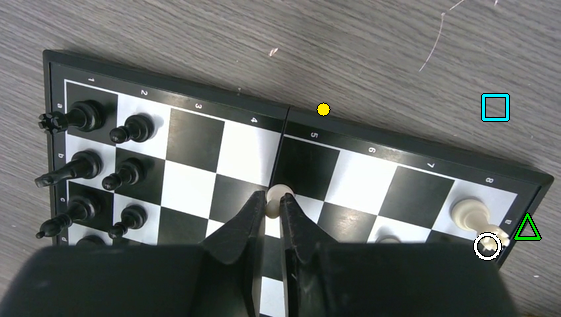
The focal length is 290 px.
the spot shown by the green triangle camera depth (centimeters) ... 17.1
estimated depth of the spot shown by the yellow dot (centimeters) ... 16.5
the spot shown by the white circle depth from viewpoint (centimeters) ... 13.2
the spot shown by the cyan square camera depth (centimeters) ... 15.3
